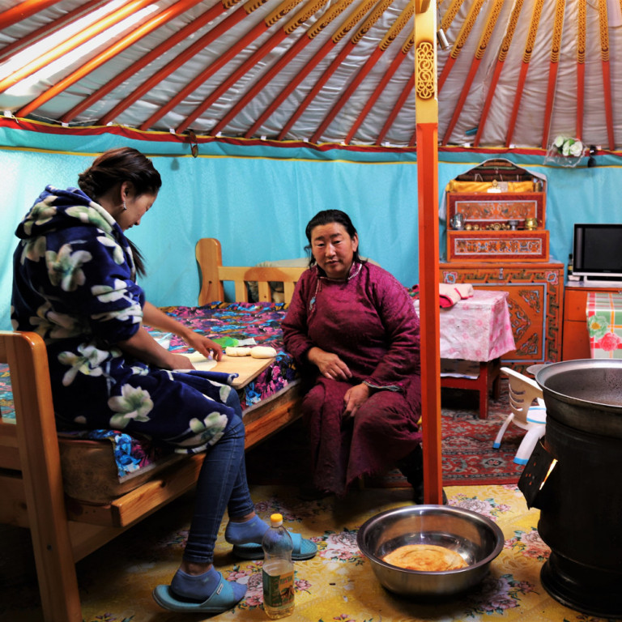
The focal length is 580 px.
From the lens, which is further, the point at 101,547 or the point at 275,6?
the point at 275,6

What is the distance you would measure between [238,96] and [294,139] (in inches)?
30.1

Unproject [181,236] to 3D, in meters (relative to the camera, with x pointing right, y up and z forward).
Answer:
(-0.91, 0.52, 4.10)

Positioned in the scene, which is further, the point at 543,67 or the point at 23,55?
the point at 543,67

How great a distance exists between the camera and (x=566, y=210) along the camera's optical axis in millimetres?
4684

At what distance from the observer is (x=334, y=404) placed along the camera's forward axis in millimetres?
2281

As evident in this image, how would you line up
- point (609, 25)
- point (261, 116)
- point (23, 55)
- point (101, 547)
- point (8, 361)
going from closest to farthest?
point (8, 361) < point (101, 547) < point (23, 55) < point (609, 25) < point (261, 116)

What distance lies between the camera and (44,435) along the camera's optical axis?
4.94ft

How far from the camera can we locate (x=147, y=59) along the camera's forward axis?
9.86 ft

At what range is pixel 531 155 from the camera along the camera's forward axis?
15.2ft

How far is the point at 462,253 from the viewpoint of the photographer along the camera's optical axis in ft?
14.4

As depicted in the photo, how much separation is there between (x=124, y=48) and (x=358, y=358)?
6.02 ft

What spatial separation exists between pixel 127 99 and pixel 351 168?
6.18 ft

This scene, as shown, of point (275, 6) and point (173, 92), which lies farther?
point (173, 92)

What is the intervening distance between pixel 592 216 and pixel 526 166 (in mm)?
670

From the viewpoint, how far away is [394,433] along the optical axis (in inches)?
86.0

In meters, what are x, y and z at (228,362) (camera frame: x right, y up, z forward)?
(-0.30, -0.19, 2.11)

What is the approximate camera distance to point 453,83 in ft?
13.0

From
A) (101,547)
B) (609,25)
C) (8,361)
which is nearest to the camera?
(8,361)

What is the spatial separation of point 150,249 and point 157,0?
1750mm

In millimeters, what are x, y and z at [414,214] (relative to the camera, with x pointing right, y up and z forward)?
(848, 795, 4781)

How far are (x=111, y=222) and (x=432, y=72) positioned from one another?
1095 millimetres

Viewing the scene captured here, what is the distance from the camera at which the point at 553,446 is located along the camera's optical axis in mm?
1723
